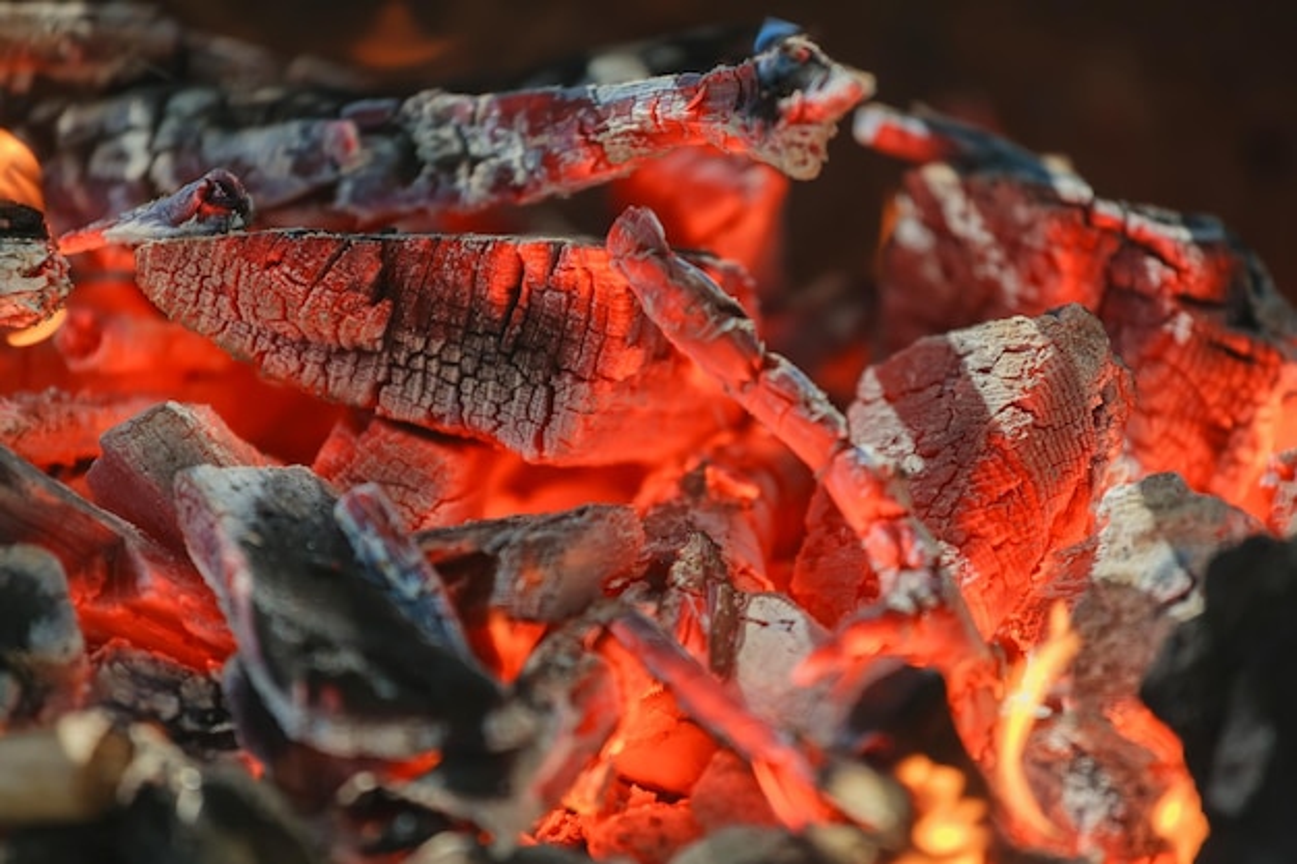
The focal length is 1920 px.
### Which one is closer up, the charred wood log located at column 440, row 137 or the spot at column 349, row 40?
The charred wood log located at column 440, row 137.

### I wonder if the spot at column 214, row 539 is further away from the camera than the ash-covered ember located at column 448, row 336.
No.

### What distance is the spot at column 1252, row 589 from the camera at?
14.0 inches.

